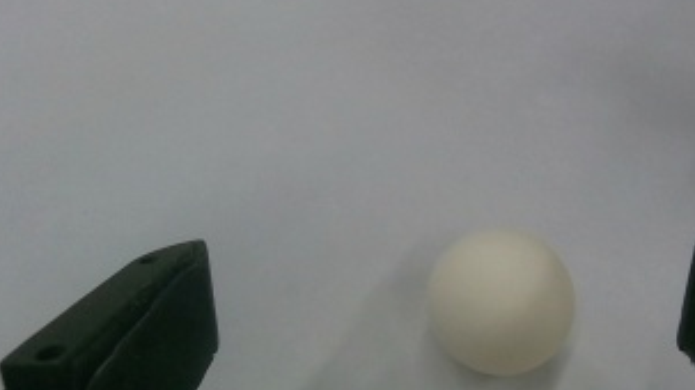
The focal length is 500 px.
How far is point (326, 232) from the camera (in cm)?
17.6
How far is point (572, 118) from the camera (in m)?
0.244
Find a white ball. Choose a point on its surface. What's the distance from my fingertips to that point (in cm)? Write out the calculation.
Where the fingertips would meet: at (439, 260), depth: about 11.4 cm
White ball: at (498, 290), depth: about 12.6 cm
Forward = object depth - fingertip depth = 12.6 - 11.4 = 1.2 cm
Right of the fingertips: about 1.6 cm
Down from the fingertips: about 0.8 cm
Straight-line distance = sqrt(forward^2 + right^2 + down^2) = sqrt(1.2^2 + 1.6^2 + 0.8^2) = 2.2 cm
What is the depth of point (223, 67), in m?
0.234
